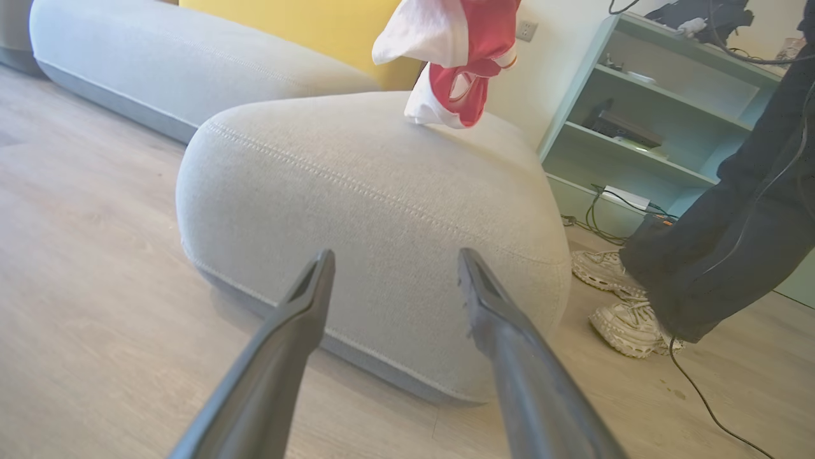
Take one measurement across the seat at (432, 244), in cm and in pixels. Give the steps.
True span ≈ 52.5 cm
Edges: (200, 128), (564, 310)
Apparent span = √((564 - 200)² + (310 - 128)²) = 407 px
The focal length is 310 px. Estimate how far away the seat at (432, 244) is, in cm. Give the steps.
Depth = focal length × true span / apparent span = 310 × 52.5 / 407 = 40.0 cm
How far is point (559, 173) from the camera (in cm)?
156.2
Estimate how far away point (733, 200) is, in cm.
76.3
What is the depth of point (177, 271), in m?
0.599
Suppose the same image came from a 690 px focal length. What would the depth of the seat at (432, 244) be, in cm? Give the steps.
Depth = focal length × true span / apparent span = 690 × 52.5 / 407 = 89.0 cm
